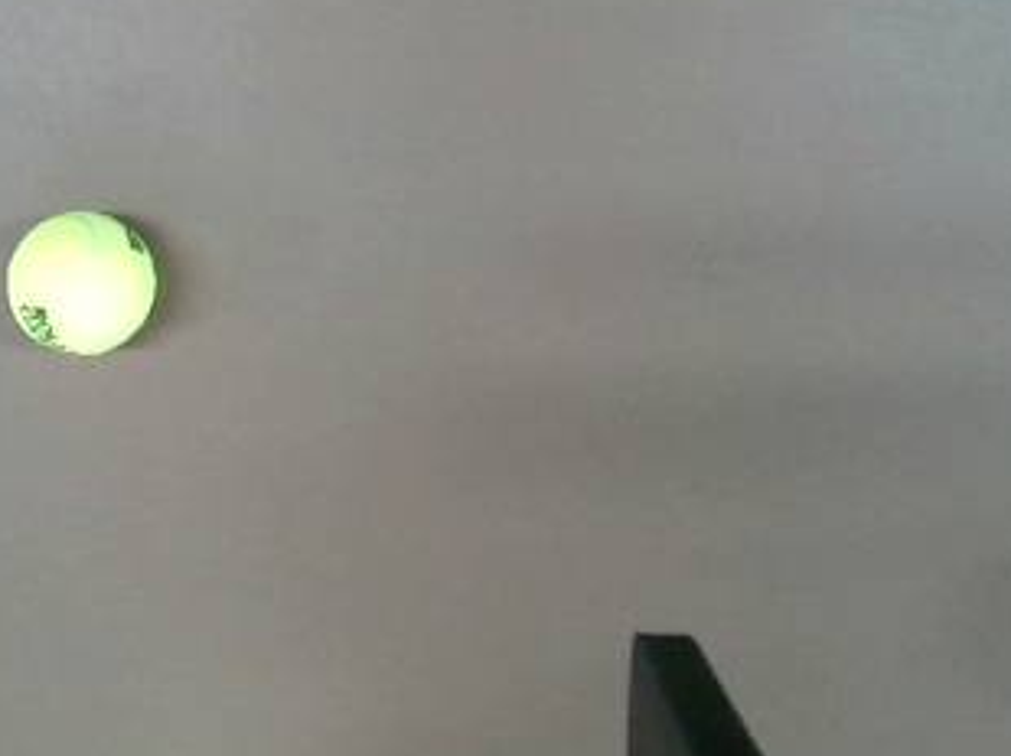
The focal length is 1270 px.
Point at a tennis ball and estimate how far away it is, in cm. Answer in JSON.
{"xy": [83, 281], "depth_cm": 58.2}
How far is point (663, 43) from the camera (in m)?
0.62
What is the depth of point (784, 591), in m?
0.64
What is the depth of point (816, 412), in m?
0.64
